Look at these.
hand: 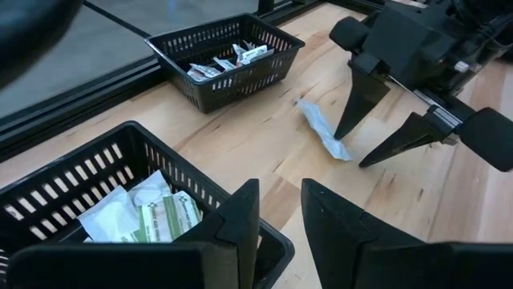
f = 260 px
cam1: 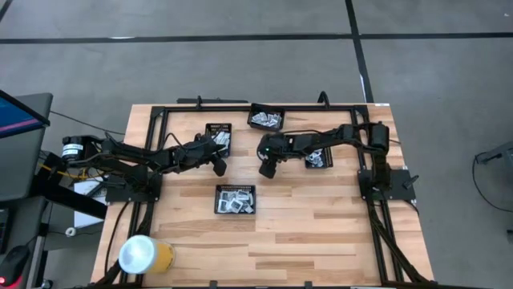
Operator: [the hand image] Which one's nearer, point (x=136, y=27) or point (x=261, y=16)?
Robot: Point (x=261, y=16).
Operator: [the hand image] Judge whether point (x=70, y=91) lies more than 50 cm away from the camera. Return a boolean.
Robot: False
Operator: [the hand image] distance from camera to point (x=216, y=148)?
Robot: 26.1 cm.
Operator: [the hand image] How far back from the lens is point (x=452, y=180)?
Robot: 25.5 cm.
